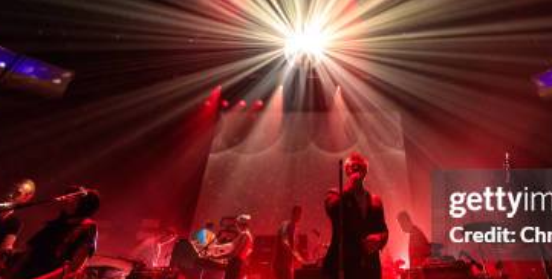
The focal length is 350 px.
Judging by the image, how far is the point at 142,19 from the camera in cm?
717

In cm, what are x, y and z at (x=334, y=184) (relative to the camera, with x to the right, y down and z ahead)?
(151, 112, 868)

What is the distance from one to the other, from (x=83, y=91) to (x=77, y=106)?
1.27 ft

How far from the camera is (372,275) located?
252 centimetres

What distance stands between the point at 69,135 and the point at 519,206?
9936 mm

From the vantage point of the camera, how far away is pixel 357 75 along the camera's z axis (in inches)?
353

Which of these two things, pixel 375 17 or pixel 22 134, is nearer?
pixel 375 17

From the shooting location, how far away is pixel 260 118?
10.0m

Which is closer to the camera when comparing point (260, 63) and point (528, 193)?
point (528, 193)

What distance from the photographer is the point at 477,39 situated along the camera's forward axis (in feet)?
20.5

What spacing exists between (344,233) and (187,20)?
5.79 metres

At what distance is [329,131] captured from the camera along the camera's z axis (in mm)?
9358

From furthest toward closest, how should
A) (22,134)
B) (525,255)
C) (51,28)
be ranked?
(22,134) → (51,28) → (525,255)

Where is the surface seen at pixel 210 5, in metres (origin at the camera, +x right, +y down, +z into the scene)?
(-1.07, -2.36, 6.58)

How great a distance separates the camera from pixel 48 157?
29.5 feet

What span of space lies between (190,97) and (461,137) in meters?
7.17

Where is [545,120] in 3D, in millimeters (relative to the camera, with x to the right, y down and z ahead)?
(5949, -424, 6783)

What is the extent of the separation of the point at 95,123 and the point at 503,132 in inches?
383

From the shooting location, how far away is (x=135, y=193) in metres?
9.54

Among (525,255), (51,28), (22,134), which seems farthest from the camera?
(22,134)

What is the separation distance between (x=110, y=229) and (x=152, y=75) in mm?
3737

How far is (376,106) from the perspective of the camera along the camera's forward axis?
926 centimetres

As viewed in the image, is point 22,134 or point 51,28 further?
point 22,134
